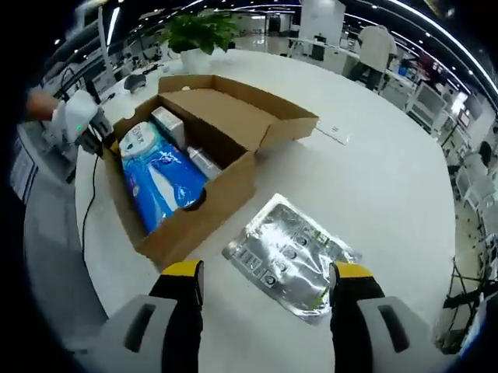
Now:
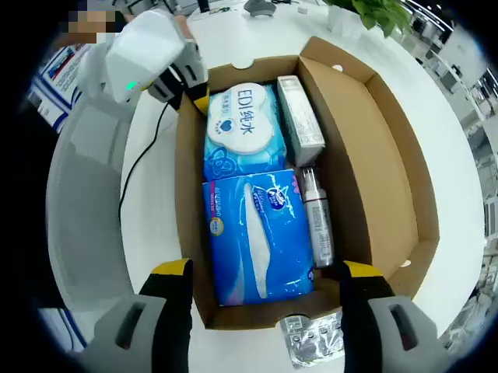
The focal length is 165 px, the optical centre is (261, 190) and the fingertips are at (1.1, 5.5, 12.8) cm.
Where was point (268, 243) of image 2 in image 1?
[169, 181]
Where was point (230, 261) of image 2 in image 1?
[148, 203]
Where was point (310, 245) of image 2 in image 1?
[203, 175]
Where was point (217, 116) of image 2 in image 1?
[124, 145]
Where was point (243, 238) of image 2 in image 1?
[153, 187]
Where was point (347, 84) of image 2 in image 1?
[196, 93]
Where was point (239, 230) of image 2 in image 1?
[149, 184]
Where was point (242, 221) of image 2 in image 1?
[150, 179]
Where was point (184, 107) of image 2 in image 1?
[105, 153]
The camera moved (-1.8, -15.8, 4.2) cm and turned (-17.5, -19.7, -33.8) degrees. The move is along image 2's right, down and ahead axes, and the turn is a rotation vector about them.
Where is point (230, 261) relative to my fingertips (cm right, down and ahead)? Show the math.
In image 1: (148, 203)
Lens distortion: too large to triangulate
Estimated depth ~ 14.0 cm
Right of the camera ~ -2.9 cm
Down from the camera ~ 6.6 cm
Offset = (right, down, depth) - fingertips = (-2.9, 6.6, 14.0) - (1.1, 5.5, 12.8) = (-4.0, 1.1, 1.2) cm
Is that point where the fingertips would close? maybe
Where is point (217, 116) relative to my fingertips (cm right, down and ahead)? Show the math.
In image 1: (124, 145)
Lens distortion: too large to triangulate
Estimated depth ~ 17.3 cm
Right of the camera ~ -5.2 cm
Down from the camera ~ -8.6 cm
Offset = (right, down, depth) - fingertips = (-5.2, -8.6, 17.3) - (1.1, 5.5, 12.8) = (-6.3, -14.1, 4.5) cm
Is that point where the fingertips would close? no
